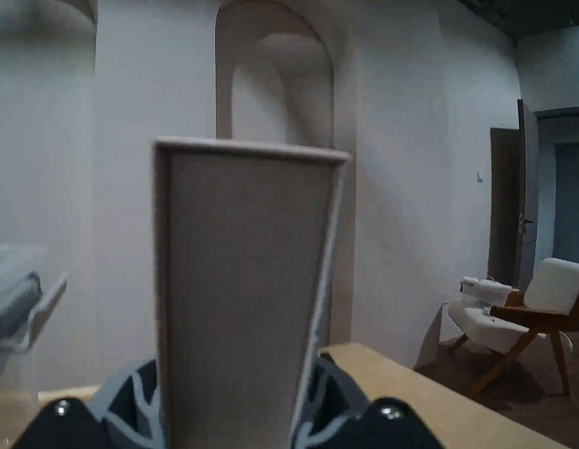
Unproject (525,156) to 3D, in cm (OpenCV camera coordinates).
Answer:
(212.2, -63.2, 280.7)

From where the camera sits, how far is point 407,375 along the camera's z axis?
0.51 m

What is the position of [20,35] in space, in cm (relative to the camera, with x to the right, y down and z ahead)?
(-109.0, -82.9, 105.3)

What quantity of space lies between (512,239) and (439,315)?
1458 millimetres

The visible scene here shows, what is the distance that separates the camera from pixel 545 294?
197.6 centimetres

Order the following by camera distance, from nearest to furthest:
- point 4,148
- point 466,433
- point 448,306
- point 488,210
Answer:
1. point 466,433
2. point 4,148
3. point 448,306
4. point 488,210

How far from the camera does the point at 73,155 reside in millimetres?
1187

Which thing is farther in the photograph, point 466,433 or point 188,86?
point 188,86

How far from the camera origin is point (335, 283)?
1.89m

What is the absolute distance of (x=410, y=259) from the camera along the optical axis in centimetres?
201.4

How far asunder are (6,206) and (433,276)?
94.41 inches

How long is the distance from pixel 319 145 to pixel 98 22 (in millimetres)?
1247

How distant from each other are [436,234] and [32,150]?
2.29 meters

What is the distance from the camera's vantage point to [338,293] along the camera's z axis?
186.3 centimetres

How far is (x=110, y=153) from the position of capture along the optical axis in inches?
44.19

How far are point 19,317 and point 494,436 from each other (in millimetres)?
505

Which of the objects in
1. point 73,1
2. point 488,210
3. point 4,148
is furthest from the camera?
point 488,210

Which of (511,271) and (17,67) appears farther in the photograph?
(511,271)

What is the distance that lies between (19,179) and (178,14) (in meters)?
0.95

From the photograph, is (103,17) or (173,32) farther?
(173,32)

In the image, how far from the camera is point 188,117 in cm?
128.2

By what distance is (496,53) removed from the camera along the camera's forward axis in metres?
3.10

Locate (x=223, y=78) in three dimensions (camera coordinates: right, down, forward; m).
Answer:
(-0.313, -0.732, 1.565)
